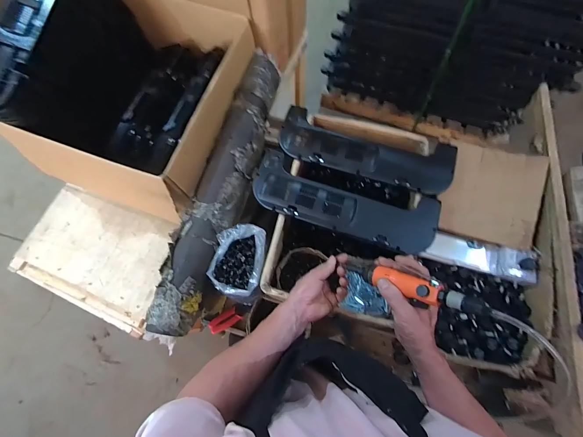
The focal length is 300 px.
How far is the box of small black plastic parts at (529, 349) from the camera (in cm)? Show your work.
Opposite edges: (447, 358), (552, 267)
Physical size ≈ 34.8 cm
Size in the image = sqrt((552 - 447)^2 + (358 - 267)^2) = 139 px
Depth = focal length * physical size / size in the image = 300 * 34.8 / 139 = 75.1 cm
